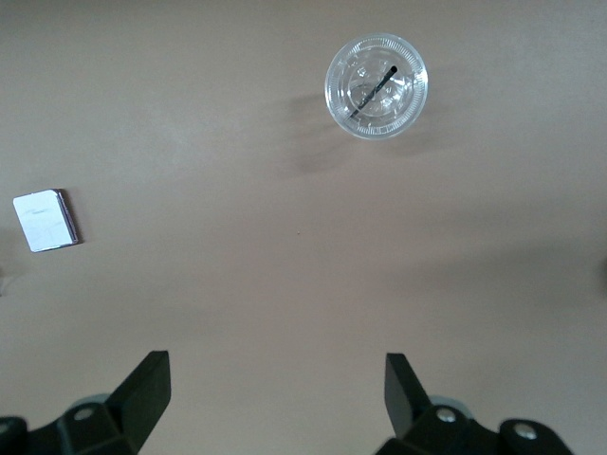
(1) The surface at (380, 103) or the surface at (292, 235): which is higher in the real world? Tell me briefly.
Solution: The one that's higher is the surface at (380, 103).
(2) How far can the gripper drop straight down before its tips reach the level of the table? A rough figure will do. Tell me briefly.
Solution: The fingertips are 37 centimetres off the table.
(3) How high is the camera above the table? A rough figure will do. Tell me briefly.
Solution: The lens's height over the table is 52 centimetres.
